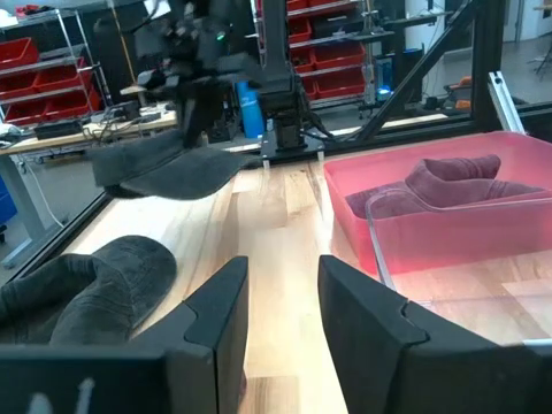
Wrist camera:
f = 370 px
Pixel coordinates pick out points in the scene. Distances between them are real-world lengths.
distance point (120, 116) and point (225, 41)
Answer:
199.4 cm
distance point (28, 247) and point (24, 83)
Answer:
239.1 cm
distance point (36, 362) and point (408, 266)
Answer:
38.0 cm
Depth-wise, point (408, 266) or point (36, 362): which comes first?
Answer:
point (36, 362)
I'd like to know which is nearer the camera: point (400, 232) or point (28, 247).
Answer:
point (400, 232)
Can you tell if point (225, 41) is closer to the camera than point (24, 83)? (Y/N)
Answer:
Y
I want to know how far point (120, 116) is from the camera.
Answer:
217.3 cm
